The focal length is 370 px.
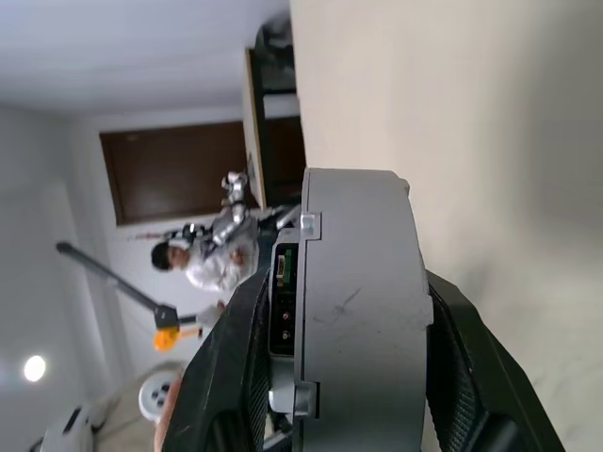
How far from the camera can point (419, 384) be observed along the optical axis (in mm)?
67

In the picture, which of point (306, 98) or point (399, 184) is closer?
point (399, 184)

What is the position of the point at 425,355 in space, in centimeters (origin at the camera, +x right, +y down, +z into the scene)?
(2.3, 2.4, 6.8)

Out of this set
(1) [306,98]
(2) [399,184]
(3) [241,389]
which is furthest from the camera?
(1) [306,98]

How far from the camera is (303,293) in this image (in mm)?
73

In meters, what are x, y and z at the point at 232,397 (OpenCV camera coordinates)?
(-0.011, 0.028, 0.059)

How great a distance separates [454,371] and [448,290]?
0.018m

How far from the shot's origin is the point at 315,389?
6.8 centimetres

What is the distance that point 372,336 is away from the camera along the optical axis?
70 millimetres

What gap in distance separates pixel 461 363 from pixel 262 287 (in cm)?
4.2

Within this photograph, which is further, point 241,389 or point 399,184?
point 399,184

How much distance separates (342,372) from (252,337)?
1.8 centimetres

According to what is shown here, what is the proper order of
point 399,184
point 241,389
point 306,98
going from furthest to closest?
1. point 306,98
2. point 399,184
3. point 241,389

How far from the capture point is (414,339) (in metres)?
0.069

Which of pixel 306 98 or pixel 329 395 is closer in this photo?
pixel 329 395

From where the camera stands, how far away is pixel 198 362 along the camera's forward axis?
0.066 metres

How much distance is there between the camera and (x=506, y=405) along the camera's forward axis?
0.060 metres

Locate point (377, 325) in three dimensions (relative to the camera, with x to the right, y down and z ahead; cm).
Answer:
(1.5, 1.9, 7.0)

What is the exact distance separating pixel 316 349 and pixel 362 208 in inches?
1.34

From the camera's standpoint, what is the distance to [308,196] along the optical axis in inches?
3.50

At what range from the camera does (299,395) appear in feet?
0.222

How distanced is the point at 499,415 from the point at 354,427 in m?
0.025
